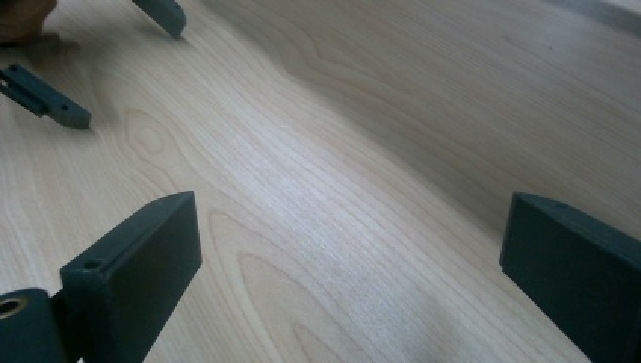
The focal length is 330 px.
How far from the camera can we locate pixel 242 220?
168 millimetres

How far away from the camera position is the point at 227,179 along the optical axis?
0.183m

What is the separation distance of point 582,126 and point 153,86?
0.275 m

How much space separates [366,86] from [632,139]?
5.97 inches

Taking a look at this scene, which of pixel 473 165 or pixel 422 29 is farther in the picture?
pixel 422 29

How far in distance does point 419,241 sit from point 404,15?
198mm

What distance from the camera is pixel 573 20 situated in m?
0.245

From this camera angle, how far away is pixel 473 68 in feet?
0.730

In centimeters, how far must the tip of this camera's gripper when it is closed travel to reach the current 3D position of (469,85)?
15.1

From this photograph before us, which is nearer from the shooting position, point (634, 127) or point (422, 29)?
point (634, 127)

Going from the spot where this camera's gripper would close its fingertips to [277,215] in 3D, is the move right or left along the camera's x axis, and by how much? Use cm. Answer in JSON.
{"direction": "left", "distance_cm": 3.0}

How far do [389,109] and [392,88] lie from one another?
0.065 feet

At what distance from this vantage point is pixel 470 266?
147mm

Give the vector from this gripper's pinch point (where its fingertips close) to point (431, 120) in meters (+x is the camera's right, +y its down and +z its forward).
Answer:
(0.059, -0.043, 0.086)

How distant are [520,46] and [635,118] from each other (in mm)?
84

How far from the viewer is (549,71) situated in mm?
215

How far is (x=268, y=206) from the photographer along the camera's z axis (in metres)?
0.171

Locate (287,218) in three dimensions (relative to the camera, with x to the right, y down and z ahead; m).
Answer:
(-0.016, 0.019, 0.166)

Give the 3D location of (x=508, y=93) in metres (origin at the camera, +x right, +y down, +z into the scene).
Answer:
(0.120, -0.056, 0.207)

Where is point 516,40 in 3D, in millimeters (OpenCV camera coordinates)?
(142, -102, 237)

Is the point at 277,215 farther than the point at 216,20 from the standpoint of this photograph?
No

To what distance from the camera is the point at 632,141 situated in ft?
0.589

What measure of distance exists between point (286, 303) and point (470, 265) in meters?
0.084

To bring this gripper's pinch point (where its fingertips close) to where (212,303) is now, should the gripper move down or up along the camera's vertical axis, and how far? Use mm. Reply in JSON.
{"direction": "down", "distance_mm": 47}

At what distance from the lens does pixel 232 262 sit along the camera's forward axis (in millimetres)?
155
